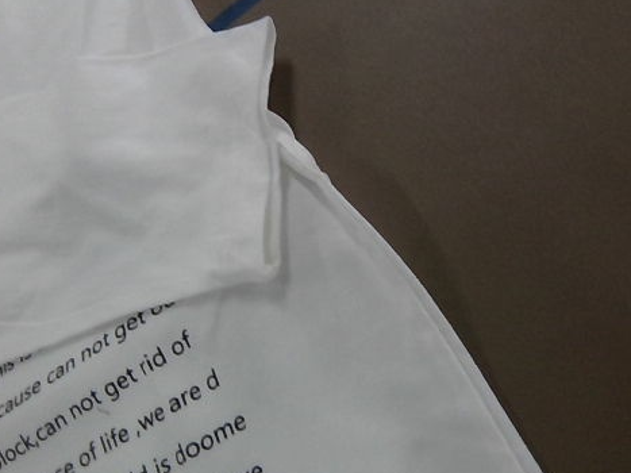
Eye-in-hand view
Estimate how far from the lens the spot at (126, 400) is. 30.2 cm
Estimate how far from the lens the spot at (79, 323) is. 32.2 cm
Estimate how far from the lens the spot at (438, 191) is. 26.7 cm
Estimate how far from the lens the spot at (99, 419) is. 30.6 cm
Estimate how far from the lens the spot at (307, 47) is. 30.8 cm
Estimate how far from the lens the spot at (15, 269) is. 34.7 cm
